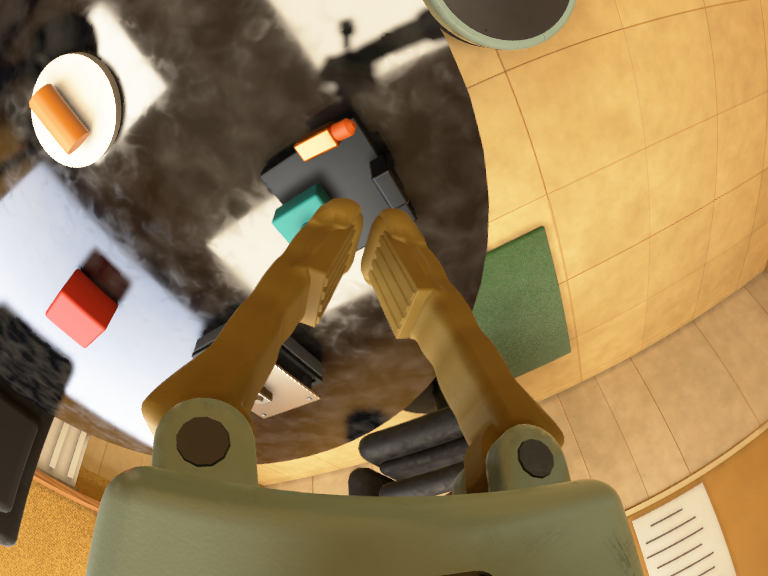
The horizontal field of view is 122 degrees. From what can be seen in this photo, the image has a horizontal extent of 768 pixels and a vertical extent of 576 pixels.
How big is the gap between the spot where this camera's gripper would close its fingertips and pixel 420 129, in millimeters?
214

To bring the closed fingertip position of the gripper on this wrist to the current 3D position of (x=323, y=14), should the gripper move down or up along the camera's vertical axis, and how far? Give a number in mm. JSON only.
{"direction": "up", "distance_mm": 199}

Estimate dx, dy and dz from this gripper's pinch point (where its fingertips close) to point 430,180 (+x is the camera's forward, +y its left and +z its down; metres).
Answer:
(0.204, -0.054, -0.085)

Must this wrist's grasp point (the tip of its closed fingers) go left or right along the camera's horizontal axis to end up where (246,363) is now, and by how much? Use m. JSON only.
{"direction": "left", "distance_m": 0.020}

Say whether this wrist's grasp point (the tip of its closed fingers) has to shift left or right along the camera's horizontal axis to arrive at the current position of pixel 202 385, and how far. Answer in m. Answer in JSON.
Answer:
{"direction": "left", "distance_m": 0.026}

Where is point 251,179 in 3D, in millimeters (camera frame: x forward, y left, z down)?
(317, 126, -103)

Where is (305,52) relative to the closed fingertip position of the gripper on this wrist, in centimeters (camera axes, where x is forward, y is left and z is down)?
(11.3, 5.6, -17.4)

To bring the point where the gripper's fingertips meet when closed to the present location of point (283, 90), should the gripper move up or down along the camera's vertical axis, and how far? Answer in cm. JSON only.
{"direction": "up", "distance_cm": 14.8}

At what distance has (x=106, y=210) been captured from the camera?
0.310 m

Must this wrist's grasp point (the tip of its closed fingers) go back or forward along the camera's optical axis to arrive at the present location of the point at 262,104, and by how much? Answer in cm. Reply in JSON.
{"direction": "forward", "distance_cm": 13.8}

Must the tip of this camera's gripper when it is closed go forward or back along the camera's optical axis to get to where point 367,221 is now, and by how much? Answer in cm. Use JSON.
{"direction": "forward", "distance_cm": 20.3}

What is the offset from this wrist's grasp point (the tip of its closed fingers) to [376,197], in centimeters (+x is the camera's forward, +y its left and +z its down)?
(18.7, -0.2, -6.3)

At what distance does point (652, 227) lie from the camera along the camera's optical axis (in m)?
1.372

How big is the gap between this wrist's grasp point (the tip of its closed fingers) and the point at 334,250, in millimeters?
33

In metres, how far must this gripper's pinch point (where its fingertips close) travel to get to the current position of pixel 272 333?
0.066

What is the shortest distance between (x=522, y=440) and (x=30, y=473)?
4.763ft

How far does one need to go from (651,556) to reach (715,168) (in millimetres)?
2090

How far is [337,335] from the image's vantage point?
1.540 feet

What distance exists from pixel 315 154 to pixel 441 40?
0.145 metres

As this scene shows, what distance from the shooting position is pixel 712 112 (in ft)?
3.199
